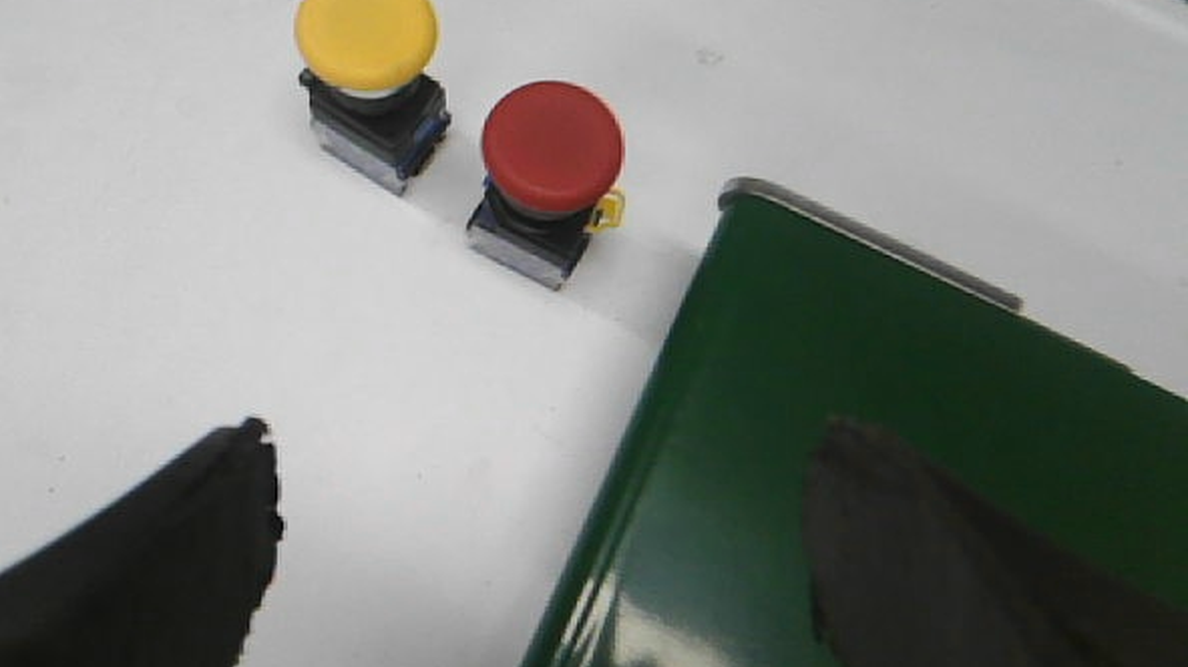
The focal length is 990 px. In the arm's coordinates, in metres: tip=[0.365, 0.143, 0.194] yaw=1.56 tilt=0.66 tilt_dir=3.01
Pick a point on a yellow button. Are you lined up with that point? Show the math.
Yellow button: at (364, 25)
Going straight down, the gripper lands at: (462, 557)
Gap right in the image ≈ -0.036 m
Gap up in the image ≈ 0.139 m
Image right, in the arm's axes = (cos(yaw), sin(yaw)) = (cos(1.56), sin(1.56)) = (0.011, 1.000)
Image up, in the arm's axes = (-sin(yaw), cos(yaw)) = (-1.000, 0.011)
Move = gap right × image right + gap up × image up = -0.036 × (0.011, 1.000) + 0.139 × (-1.000, 0.011) = (-0.139, -0.034) m
Goal = tip + move = (0.365, 0.143) + (-0.139, -0.034) = (0.226, 0.109) m
Length of the move = √((-0.139)² + (-0.034)²) = 0.143 m
Lined up (within 0.02 m)? 0.143 ≥ 0.02, so no
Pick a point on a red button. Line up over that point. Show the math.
Red button: at (551, 137)
Going straight down, the gripper lands at: (462, 557)
Gap right in the image ≈ 0.016 m
Gap up in the image ≈ 0.108 m
Image right, in the arm's axes = (cos(yaw), sin(yaw)) = (cos(1.56), sin(1.56)) = (0.011, 1.000)
Image up, in the arm's axes = (-sin(yaw), cos(yaw)) = (-1.000, 0.011)
Move = gap right × image right + gap up × image up = 0.016 × (0.011, 1.000) + 0.108 × (-1.000, 0.011) = (-0.108, 0.017) m
Goal = tip + move = (0.365, 0.143) + (-0.108, 0.017) = (0.257, 0.160) m
Length of the move = √((-0.108)² + 0.017²) = 0.109 m
Lined up before moving (within 0.02 m)? 0.109 ≥ 0.02, so no
